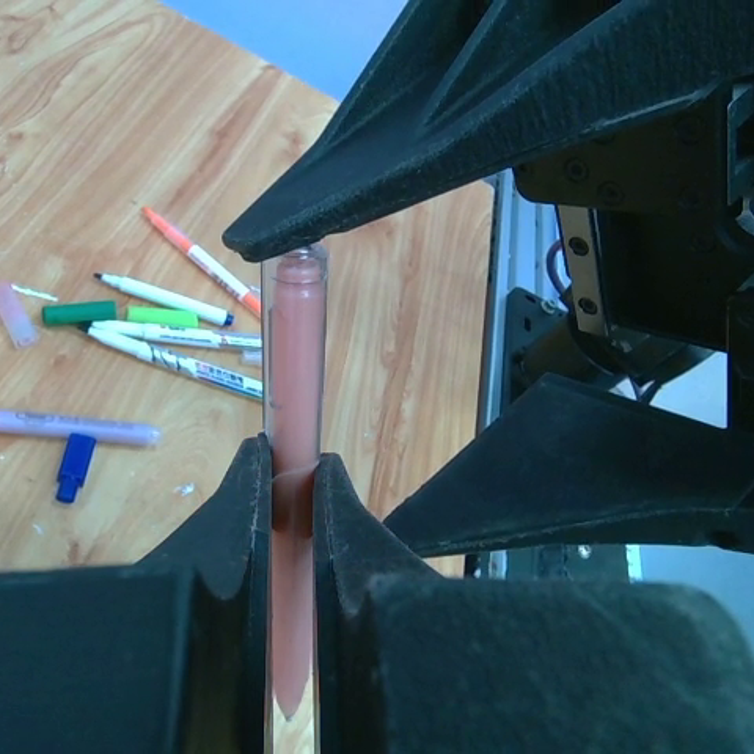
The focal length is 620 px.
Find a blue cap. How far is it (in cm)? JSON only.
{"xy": [74, 467], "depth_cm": 29.3}
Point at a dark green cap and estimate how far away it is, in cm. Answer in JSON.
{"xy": [91, 310], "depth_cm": 34.7}
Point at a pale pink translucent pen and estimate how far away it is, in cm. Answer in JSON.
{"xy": [294, 278], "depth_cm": 11.2}
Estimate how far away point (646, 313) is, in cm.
17.0
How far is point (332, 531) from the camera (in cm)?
9.2
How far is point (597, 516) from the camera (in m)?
0.146
